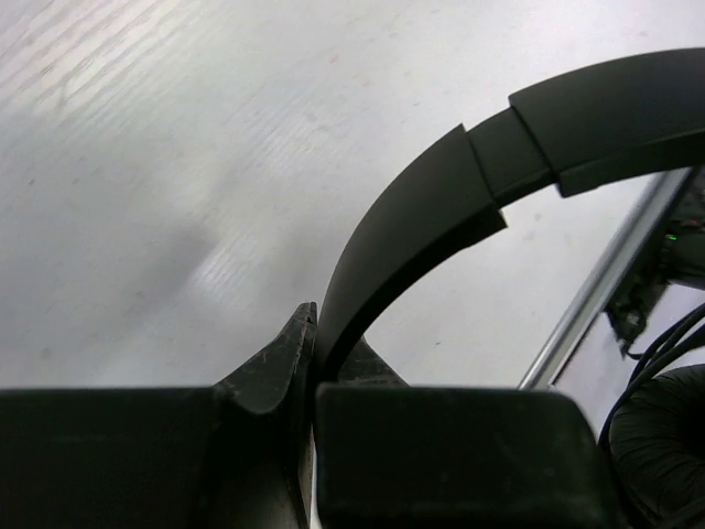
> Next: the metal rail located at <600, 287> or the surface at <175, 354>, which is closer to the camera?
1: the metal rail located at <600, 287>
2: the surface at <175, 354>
2
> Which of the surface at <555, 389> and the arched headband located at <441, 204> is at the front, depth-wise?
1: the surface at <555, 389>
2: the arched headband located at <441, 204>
2
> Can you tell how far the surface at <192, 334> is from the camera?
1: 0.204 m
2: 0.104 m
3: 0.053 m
1
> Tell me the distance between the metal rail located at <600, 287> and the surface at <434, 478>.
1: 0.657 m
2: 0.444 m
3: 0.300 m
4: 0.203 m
2
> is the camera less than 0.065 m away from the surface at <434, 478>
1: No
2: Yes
2
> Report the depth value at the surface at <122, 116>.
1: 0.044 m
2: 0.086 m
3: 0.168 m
3
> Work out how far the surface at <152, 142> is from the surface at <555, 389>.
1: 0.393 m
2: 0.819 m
1
